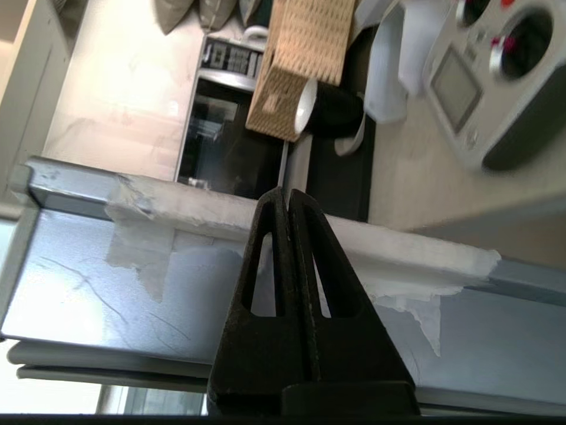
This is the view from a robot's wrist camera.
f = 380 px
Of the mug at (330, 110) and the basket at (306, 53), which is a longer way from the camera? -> The basket.
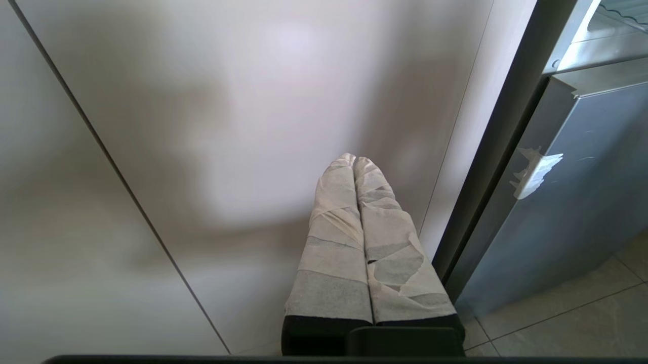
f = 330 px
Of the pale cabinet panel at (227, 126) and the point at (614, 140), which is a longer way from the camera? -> The point at (614, 140).
